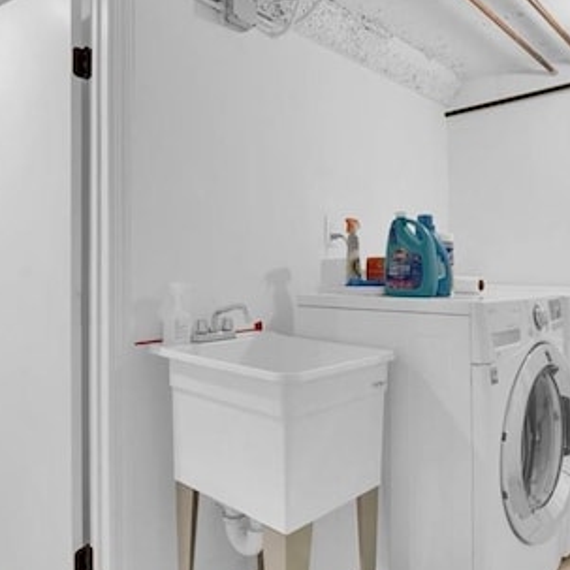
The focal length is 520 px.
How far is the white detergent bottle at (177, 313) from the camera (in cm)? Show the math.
Edges: (177, 282), (177, 344)
Real span ≈ 19.8 cm
Apparent span = 344 − 282 = 62 px
Distance = focal length × real span / apparent span = 520 × 19.8 / 62 = 166.1 cm
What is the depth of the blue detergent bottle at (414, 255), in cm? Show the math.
Edges: (415, 217), (415, 297)
Real span ≈ 25.8 cm
Apparent span = 297 − 217 = 80 px
Distance = focal length × real span / apparent span = 520 × 25.8 / 80 = 167.7 cm
